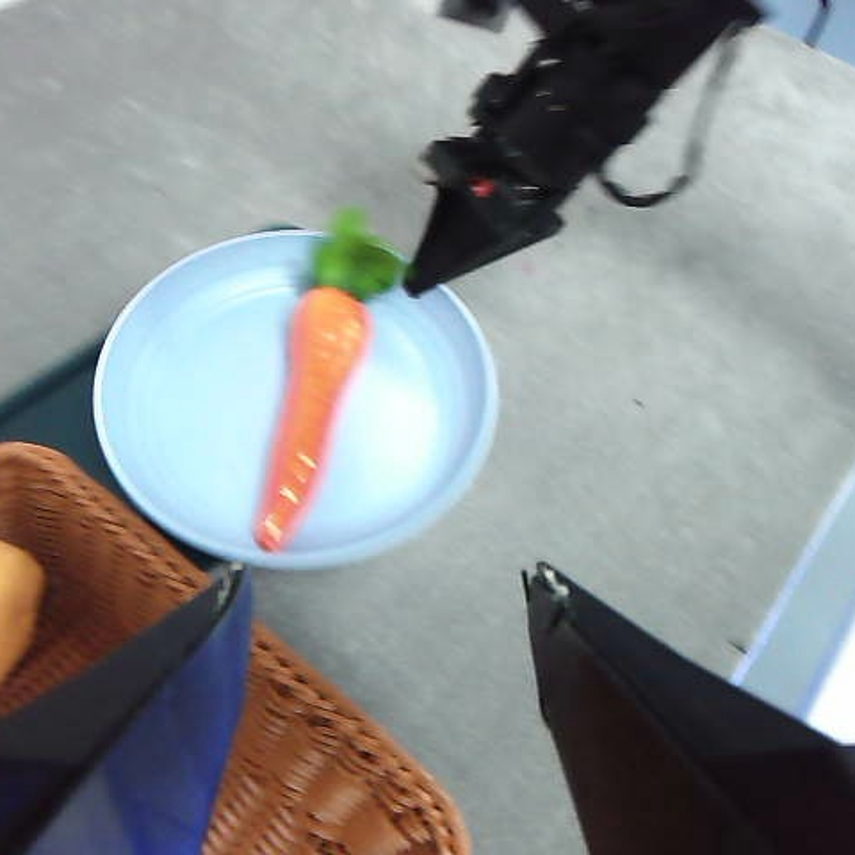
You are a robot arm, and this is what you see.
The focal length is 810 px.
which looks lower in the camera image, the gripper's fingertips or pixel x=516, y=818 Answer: Pixel x=516, y=818.
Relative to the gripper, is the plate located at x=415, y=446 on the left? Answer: No.
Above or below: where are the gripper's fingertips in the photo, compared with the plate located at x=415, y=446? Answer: Below.
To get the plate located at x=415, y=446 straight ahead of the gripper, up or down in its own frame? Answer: Down.
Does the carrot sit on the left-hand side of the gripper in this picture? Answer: Yes.
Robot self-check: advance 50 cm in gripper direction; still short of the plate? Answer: No.
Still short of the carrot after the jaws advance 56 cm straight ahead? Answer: No.
